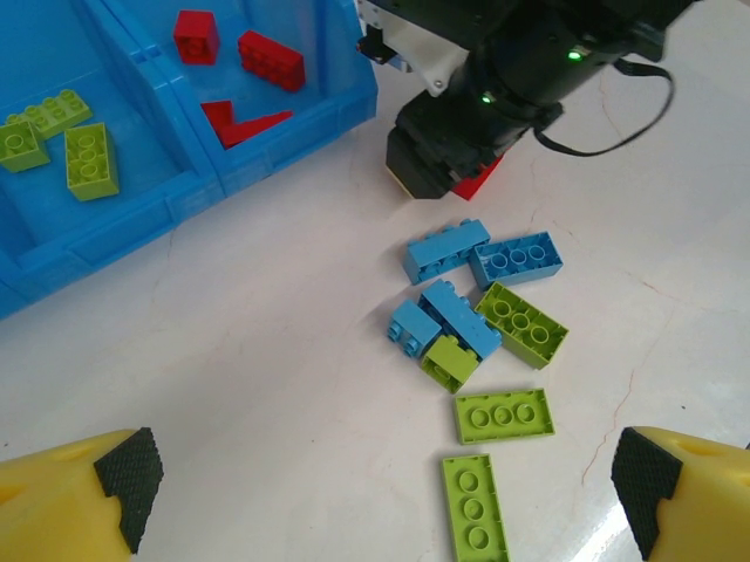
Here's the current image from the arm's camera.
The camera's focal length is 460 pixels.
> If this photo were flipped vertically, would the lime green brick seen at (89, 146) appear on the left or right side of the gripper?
left
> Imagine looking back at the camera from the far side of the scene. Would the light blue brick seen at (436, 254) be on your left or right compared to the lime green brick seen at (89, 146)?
left
